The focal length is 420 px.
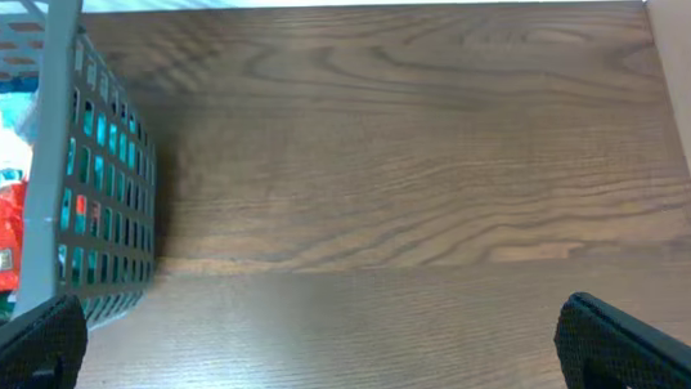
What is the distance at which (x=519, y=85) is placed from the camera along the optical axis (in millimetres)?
549

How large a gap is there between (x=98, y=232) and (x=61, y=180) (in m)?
0.102

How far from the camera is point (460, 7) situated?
569 mm

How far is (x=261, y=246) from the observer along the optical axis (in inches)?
19.18

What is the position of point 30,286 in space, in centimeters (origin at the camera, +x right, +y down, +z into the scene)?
(-15.9, 4.6, 20.4)

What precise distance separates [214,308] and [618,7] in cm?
66.6

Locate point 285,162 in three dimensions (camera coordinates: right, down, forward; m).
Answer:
(-0.075, -0.039, 0.510)

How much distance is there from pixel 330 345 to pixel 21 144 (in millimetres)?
368

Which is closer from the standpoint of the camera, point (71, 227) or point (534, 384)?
point (71, 227)

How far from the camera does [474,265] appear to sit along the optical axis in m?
0.497

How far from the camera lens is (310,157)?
51.3cm

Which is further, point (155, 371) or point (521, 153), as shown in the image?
point (521, 153)

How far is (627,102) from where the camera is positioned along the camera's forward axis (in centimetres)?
55.2

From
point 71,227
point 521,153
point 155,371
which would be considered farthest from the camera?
point 521,153

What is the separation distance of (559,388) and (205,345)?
393 millimetres

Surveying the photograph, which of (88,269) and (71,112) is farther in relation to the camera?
(88,269)

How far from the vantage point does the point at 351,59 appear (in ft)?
1.783

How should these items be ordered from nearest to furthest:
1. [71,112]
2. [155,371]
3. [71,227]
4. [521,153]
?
[71,112] → [71,227] → [155,371] → [521,153]

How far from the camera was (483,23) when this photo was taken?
565mm

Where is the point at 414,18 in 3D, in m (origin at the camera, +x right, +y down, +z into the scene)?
(0.094, -0.239, 0.562)

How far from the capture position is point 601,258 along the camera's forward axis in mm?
507

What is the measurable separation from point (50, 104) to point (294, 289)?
318 mm

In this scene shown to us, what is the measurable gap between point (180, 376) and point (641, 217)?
0.570 metres
